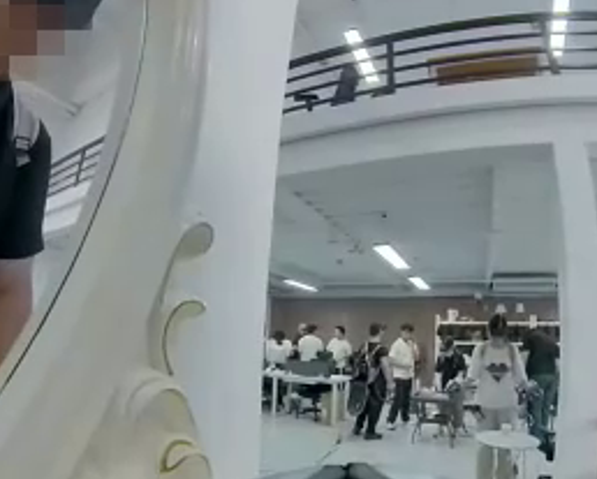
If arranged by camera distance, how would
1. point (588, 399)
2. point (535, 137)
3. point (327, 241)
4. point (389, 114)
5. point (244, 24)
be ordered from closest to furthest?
point (244, 24), point (588, 399), point (535, 137), point (389, 114), point (327, 241)

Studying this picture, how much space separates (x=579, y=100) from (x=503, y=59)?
0.779m

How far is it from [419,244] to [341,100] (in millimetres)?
1970

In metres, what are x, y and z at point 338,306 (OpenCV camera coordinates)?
(0.550, 0.919, 4.712)

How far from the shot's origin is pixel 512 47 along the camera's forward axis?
2.373m

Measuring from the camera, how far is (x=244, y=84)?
0.422 metres

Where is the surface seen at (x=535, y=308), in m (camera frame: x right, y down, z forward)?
(3.080, 0.817, 3.841)

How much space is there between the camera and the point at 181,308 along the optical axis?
258 millimetres

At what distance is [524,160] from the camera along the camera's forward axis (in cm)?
213.0

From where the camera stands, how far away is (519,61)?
2279 mm

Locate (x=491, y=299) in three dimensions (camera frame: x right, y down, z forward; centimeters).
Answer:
(255.4, 73.8, 412.8)

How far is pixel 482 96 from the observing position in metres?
2.113

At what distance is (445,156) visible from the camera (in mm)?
2290

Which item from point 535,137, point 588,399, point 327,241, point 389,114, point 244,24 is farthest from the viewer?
point 327,241

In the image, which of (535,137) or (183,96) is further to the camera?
(535,137)

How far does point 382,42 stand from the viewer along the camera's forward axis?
2.863m

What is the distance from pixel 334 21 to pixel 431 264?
3.344 m

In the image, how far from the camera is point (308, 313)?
4829 millimetres

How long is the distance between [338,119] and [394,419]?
11.349ft

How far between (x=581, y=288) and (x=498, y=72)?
1728 millimetres

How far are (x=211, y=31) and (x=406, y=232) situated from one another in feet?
12.289

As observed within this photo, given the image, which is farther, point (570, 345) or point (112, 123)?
point (570, 345)

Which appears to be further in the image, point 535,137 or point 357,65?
point 357,65
